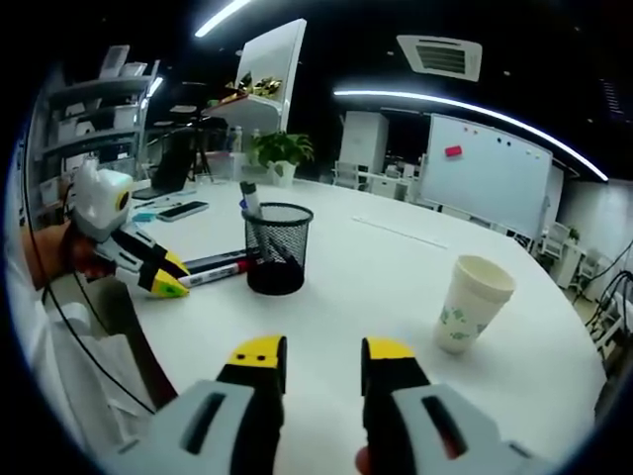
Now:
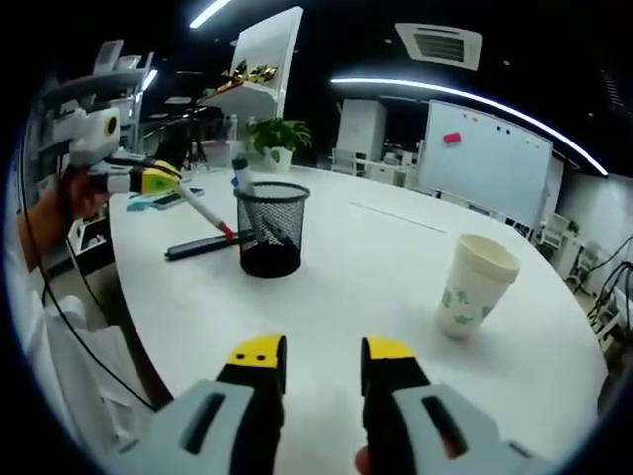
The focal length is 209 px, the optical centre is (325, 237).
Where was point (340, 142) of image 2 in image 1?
[343, 154]
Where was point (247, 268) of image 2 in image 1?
[253, 285]
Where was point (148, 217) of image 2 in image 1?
[155, 228]
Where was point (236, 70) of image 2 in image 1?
[241, 82]
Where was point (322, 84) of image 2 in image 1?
[326, 96]
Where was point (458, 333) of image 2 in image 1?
[454, 348]
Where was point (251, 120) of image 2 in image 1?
[255, 133]
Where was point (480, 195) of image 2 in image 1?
[480, 207]
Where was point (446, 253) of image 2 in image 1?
[446, 270]
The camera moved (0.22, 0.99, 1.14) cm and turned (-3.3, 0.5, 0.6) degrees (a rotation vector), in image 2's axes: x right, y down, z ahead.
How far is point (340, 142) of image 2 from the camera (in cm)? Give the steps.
Match in image 1: (343, 154)
Lens distortion: too large to triangulate
Estimated depth ≈ 560.2 cm
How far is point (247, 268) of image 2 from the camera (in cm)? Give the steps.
Match in image 1: (253, 285)
Lens distortion: small
Without the rotation = (253, 285) rotated by (3.3, -0.5, -0.6) degrees = (252, 273)
Disparity in x = 252 − 247 = 5 px, too small to triangulate
Estimated depth ≈ 23.7 cm
